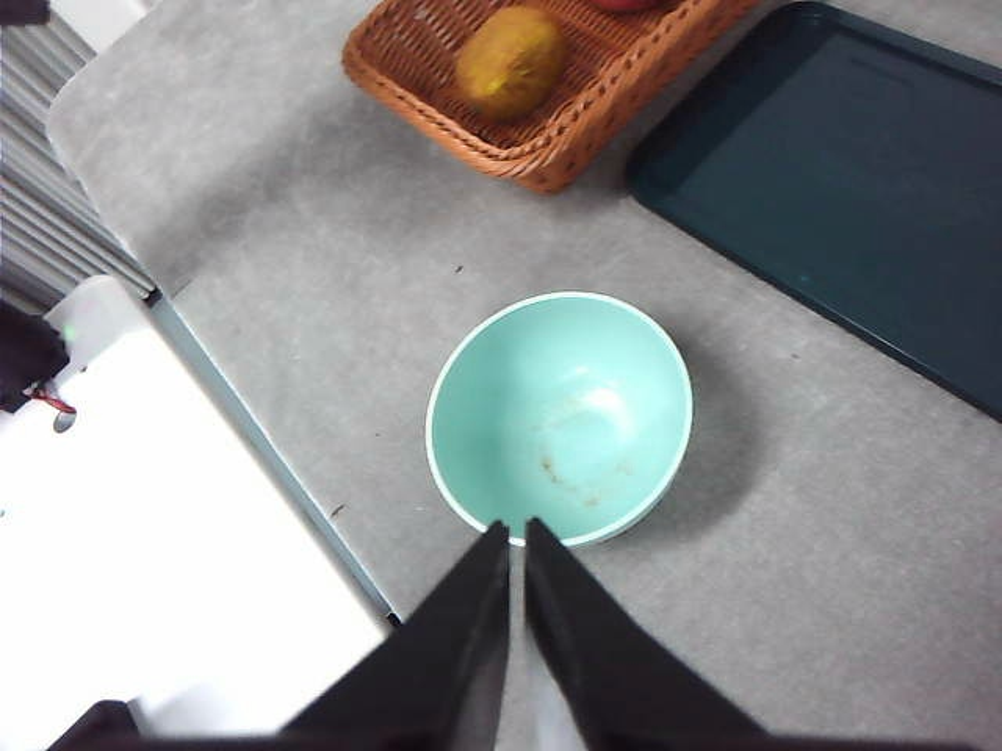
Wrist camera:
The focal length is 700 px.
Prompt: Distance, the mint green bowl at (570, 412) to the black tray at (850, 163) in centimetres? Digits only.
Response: 19.5

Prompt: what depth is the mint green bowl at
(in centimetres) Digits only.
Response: 36.1

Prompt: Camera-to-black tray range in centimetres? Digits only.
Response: 36.9

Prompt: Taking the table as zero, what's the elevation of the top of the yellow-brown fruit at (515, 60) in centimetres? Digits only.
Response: 5.6

